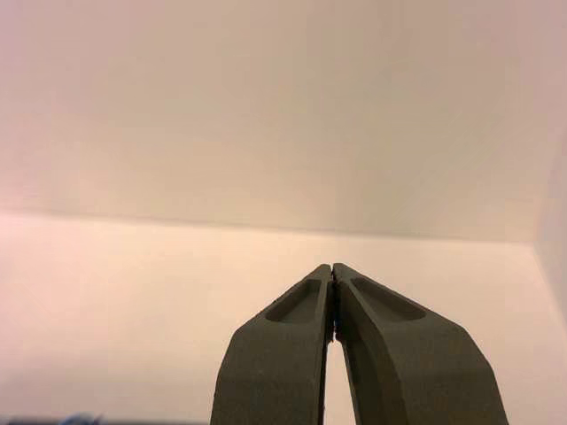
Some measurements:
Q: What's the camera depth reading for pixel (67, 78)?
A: Roughly 568 mm from the viewpoint.
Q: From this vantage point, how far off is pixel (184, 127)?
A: Close to 586 mm.
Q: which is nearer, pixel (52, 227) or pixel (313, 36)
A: Should be pixel (313, 36).
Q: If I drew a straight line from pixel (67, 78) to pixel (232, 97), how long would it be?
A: My estimate is 245 mm.
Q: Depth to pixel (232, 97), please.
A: Roughly 545 mm from the viewpoint.
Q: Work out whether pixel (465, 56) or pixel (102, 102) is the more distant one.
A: Pixel (102, 102) is the farther one.
